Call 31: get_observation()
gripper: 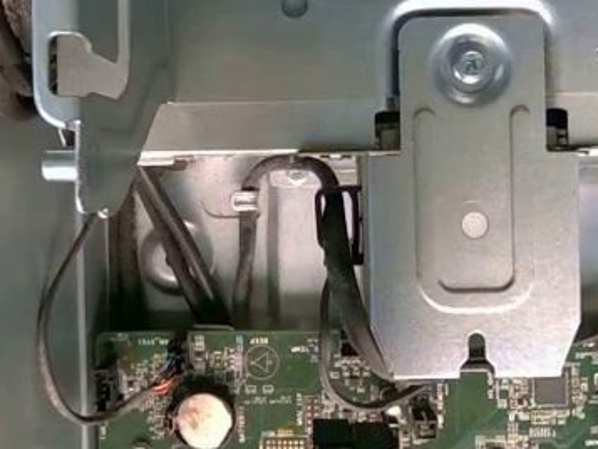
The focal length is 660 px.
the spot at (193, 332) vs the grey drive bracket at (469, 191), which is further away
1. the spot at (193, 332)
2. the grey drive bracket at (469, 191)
1.
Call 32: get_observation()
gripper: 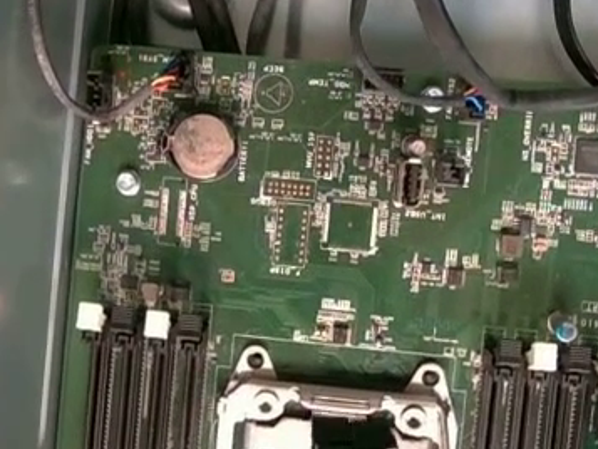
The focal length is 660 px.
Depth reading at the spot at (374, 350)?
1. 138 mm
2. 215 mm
2.
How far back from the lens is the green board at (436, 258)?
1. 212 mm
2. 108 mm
1.
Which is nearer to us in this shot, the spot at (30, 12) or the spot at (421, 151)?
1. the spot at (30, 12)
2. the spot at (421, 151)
1.
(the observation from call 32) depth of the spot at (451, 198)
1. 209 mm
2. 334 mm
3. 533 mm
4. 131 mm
1.
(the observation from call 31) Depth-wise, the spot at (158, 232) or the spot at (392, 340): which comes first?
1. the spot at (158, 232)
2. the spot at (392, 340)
2.
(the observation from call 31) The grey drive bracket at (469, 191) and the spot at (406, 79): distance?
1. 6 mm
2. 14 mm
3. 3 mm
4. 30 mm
4.
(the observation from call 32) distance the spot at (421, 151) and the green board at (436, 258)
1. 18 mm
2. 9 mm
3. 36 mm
3.
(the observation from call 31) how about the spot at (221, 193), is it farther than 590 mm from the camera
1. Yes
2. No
2.
